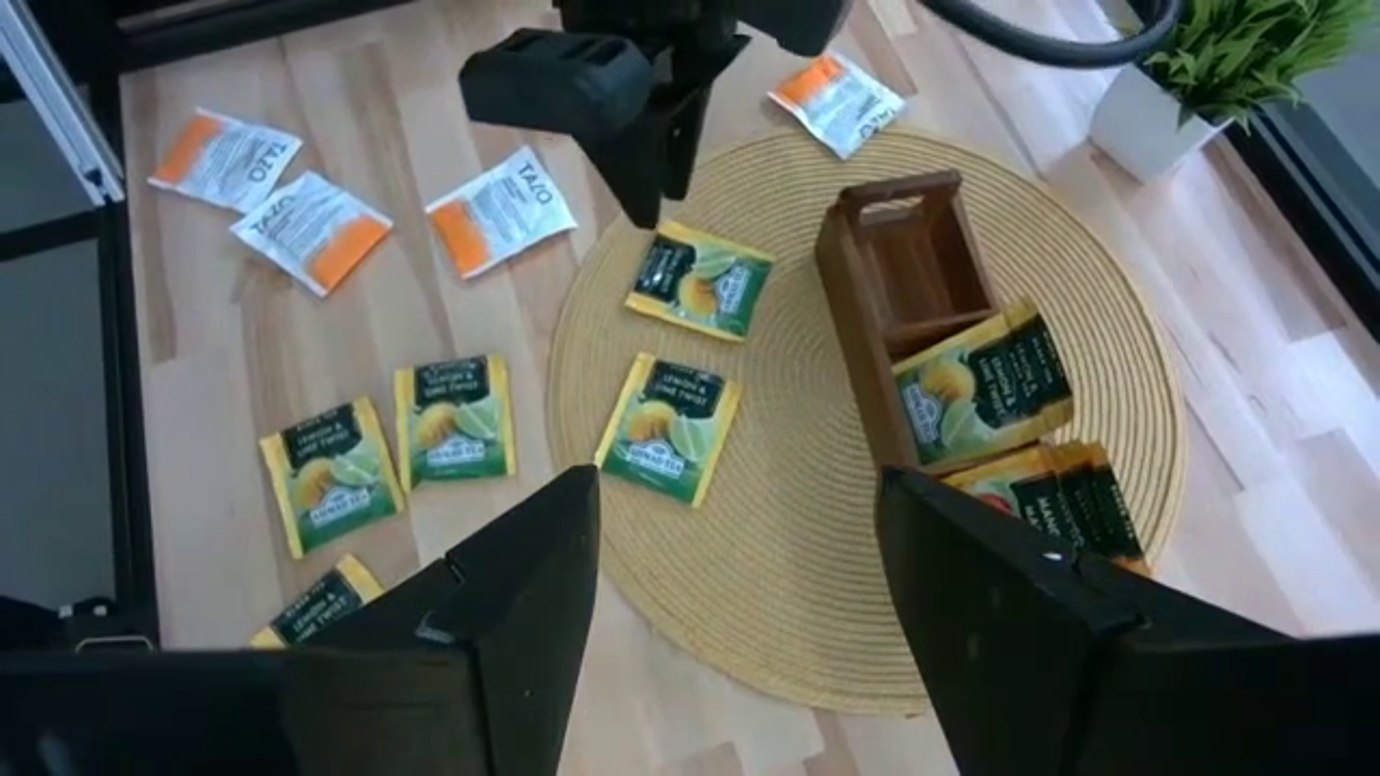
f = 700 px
Judging by the image, how wide do you think the yellow tea sachet at (678, 402) is (meters)?
Answer: 0.064m
How wide should I open the fingers to get around the green-and-yellow tea sachet at (701, 276) (meters)?
Answer: 0.074m
At what distance from the camera does the yellow tea sachet at (678, 402) appear (meters)?
Answer: 0.407m
